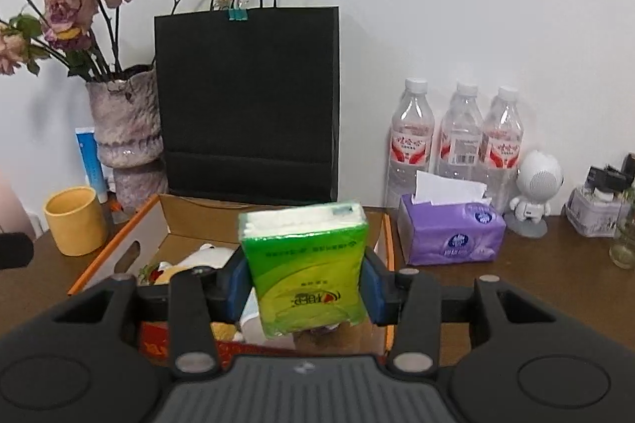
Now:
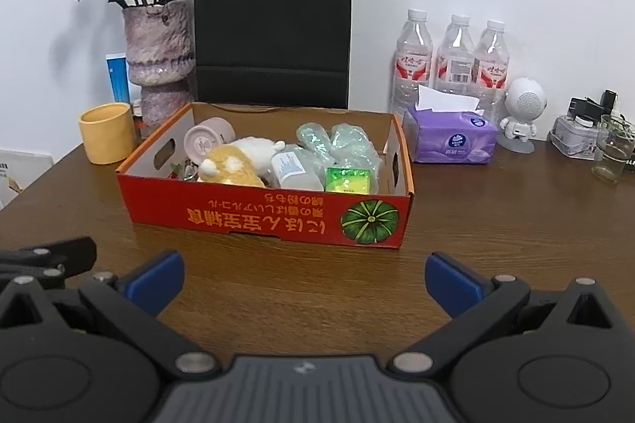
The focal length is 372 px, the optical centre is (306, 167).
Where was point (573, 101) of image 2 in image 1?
[592, 171]
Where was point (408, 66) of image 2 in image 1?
[405, 148]
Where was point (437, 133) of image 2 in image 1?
[435, 234]
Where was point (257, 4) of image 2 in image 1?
[224, 83]
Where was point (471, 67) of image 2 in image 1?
[479, 146]
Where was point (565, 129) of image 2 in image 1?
[582, 204]
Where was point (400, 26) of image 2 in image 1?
[396, 98]
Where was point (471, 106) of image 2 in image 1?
[477, 194]
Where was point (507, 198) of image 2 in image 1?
hidden
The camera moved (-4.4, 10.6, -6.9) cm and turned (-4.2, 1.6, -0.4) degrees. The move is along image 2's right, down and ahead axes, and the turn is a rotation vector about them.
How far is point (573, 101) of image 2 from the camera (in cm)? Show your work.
Match in image 1: (592, 171)
Lens distortion: too large to triangulate
Depth ≈ 61.1 cm
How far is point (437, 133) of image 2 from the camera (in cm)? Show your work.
Match in image 1: (435, 234)
Lens distortion: too large to triangulate
Depth ≈ 53.8 cm
